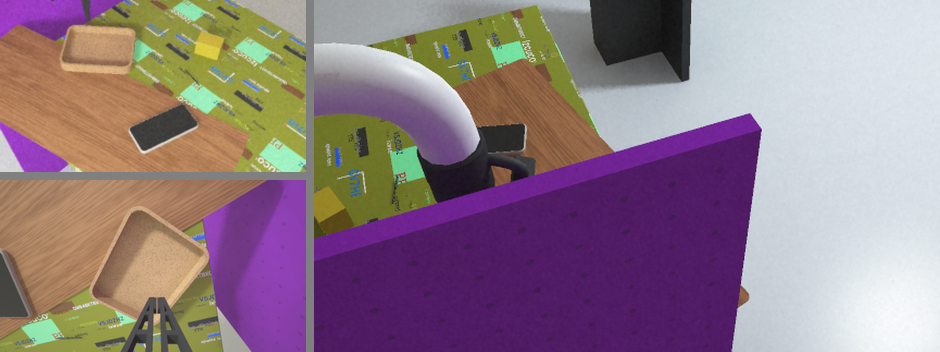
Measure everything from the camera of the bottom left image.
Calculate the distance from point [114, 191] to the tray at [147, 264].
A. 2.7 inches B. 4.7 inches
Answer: B
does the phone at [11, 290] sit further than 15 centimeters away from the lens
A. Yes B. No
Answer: A
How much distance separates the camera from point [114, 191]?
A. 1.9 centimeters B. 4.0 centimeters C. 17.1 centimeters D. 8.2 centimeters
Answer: C
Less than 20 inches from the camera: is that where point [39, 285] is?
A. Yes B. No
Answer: A
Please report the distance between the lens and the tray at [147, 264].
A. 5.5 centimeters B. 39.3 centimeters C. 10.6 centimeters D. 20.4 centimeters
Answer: D
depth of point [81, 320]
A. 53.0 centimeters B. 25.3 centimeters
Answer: B
